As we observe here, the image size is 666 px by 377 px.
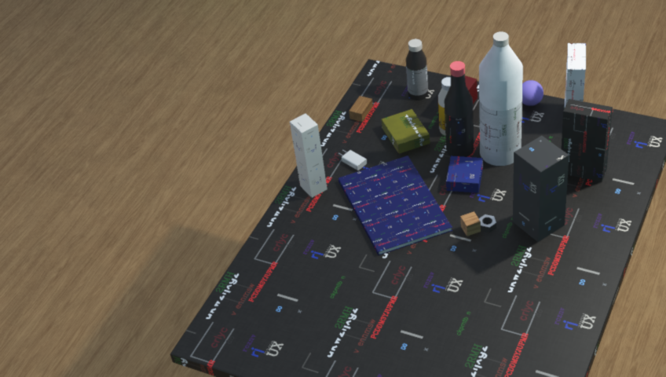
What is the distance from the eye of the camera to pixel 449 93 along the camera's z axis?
234.9cm

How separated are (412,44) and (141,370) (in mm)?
1228

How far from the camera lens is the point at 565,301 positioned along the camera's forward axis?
2.137m

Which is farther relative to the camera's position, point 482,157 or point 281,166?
point 281,166

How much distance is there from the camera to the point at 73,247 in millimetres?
3462

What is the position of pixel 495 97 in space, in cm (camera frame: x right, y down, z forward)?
(32.9, -18.4, 228.9)

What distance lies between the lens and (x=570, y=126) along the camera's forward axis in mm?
2283

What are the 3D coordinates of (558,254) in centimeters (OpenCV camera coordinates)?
(44.5, 12.9, 222.3)

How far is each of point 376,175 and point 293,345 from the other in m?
0.468

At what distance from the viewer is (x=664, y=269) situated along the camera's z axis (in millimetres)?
3166

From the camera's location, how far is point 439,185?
2.393 metres

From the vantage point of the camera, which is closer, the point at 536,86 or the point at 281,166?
the point at 536,86

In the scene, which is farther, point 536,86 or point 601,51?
point 601,51

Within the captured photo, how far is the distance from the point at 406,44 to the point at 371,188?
172.0cm

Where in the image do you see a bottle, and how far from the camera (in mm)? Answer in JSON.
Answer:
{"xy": [416, 71], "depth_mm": 2541}

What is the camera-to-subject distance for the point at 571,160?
2.345 meters

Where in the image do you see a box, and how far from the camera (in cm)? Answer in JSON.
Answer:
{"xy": [464, 174], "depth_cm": 236.8}

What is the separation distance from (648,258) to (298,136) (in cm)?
135.5

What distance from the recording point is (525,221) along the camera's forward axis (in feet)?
7.395
